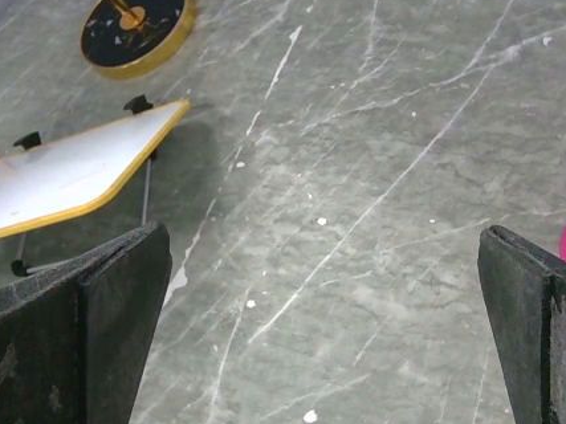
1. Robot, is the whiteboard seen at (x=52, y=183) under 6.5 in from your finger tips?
nope
